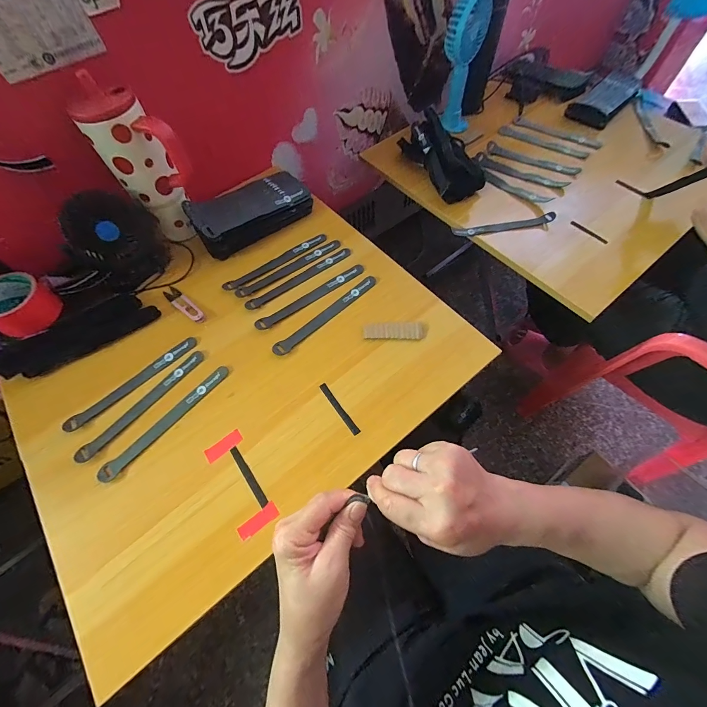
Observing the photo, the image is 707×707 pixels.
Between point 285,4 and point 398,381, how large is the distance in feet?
2.018

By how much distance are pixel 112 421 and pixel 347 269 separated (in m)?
0.411

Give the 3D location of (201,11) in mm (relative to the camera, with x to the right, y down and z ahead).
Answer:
(-215, -485, 457)

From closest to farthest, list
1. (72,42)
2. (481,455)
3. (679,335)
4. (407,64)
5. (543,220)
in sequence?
(72,42) < (679,335) < (543,220) < (407,64) < (481,455)

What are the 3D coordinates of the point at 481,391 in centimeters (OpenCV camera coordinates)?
(40.5, 12.1, 101.7)

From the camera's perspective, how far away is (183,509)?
0.412 m

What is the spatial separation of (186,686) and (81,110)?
3.749 feet

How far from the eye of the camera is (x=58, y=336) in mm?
503

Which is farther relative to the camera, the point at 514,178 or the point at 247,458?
the point at 514,178

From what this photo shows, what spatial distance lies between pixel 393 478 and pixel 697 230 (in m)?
0.640

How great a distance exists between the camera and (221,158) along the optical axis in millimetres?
626

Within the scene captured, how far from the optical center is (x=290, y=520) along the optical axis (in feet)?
0.874

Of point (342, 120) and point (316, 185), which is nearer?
point (342, 120)

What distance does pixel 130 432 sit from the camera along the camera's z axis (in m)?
0.437

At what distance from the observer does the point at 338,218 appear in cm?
59.6

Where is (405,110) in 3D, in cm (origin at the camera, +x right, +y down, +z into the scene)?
(12.5, -58.5, 77.5)

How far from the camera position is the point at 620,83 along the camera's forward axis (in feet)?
2.437

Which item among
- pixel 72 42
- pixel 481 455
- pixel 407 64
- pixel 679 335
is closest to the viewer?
pixel 72 42

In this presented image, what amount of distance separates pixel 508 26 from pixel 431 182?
561mm

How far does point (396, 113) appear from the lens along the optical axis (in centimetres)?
77.2

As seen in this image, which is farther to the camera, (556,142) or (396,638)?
(556,142)

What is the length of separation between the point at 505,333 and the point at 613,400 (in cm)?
39.2

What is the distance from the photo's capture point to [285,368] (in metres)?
0.463
